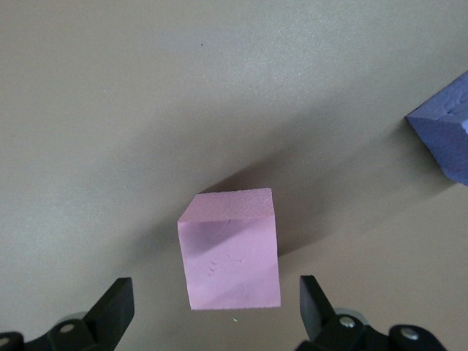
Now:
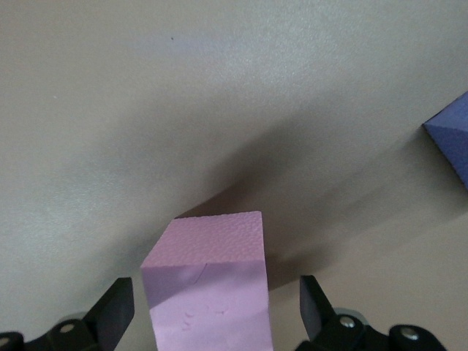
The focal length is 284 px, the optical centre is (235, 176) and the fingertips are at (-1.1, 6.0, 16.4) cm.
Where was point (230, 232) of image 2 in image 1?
[246, 201]
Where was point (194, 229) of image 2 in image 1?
[216, 200]
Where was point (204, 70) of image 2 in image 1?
[226, 70]
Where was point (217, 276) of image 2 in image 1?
[237, 231]
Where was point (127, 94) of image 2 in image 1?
[163, 91]
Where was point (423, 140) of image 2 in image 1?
[405, 129]
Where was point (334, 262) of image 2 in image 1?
[332, 233]
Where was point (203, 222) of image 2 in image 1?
[223, 195]
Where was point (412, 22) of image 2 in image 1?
[396, 33]
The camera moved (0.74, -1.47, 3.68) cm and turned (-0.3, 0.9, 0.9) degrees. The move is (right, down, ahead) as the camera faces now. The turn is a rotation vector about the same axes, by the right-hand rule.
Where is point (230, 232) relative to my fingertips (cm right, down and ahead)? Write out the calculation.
Match in image 1: (246, 201)
Lens distortion: small
With the camera's turn undone = (246, 201) rotated by (0.3, -0.9, -0.9) degrees = (242, 199)
Parallax in y = 199 - 232 = -33 px
Pixels from centre = 199 - 176 = 23 px
Depth = (focal length × move down - pixels from centre × move ahead) / parallax = (284 × (-1.47) - 23 × 3.68) / (-33) = (-417.48 - 84.64) / (-33) = -502.12 / (-33) = 15.2 cm
Right of the camera = (x - centre x) × depth / focal length = (230 - 235) × 15.2 / 284 = -0.3 cm
Down from the camera = (y - centre y) × depth / focal length = (232 - 176) × 15.2 / 284 = 3.0 cm
Offset = (right, down, depth) - fingertips = (-0.3, 3.0, 15.2) - (-1.1, 6.0, 16.4) = (0.8, -3.0, -1.2) cm
Would the fingertips close on that exact spot? no
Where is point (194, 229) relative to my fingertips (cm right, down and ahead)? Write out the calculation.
Match in image 1: (216, 200)
Lens distortion: small
With the camera's turn undone = (216, 200) rotated by (0.3, -0.9, -0.9) degrees = (212, 199)
Parallax in y = 199 - 229 = -30 px
Pixels from centre = 199 - 176 = 23 px
Depth = (focal length × move down - pixels from centre × move ahead) / parallax = (284 × (-1.47) - 23 × 3.68) / (-30) = (-417.48 - 84.64) / (-30) = -502.12 / (-30) = 16.7 cm
Right of the camera = (x - centre x) × depth / focal length = (194 - 235) × 16.7 / 284 = -2.4 cm
Down from the camera = (y - centre y) × depth / focal length = (229 - 176) × 16.7 / 284 = 3.1 cm
Offset = (right, down, depth) - fingertips = (-2.4, 3.1, 16.7) - (-1.1, 6.0, 16.4) = (-1.3, -2.9, 0.3) cm
Would the fingertips close on that exact spot? no
